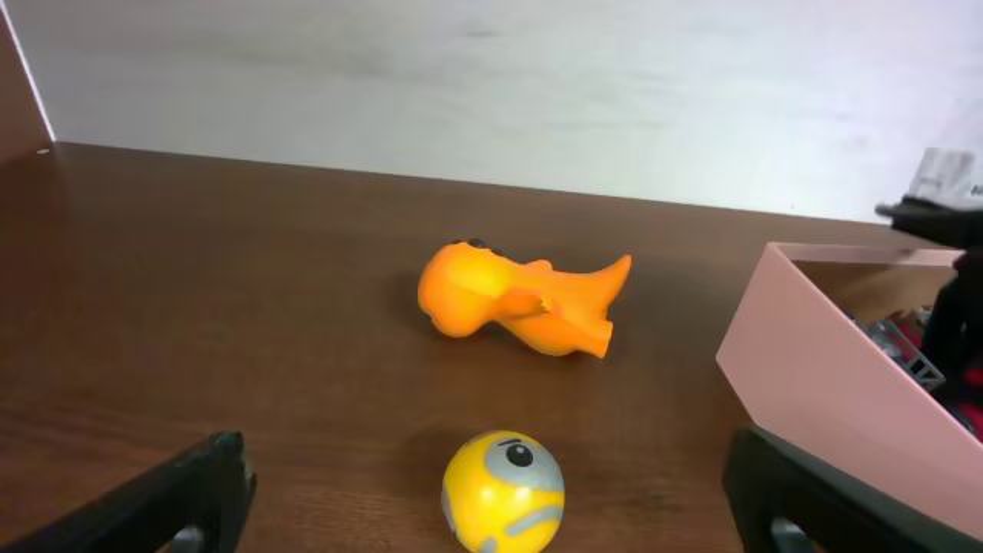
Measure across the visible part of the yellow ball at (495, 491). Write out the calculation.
True span ≈ 5.4 cm
Edges: (443, 491), (564, 491)
Apparent span = 564 − 443 = 121 px
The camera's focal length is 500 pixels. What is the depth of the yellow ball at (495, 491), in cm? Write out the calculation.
Depth = focal length × true span ÷ apparent span = 500 × 5.4 ÷ 121 = 22.3 cm
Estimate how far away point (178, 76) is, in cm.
56.5
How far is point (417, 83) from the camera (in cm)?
55.8
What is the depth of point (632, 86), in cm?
55.1
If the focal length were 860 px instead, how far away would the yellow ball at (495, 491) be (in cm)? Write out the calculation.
Depth = focal length × true span ÷ apparent span = 860 × 5.4 ÷ 121 = 38.4 cm
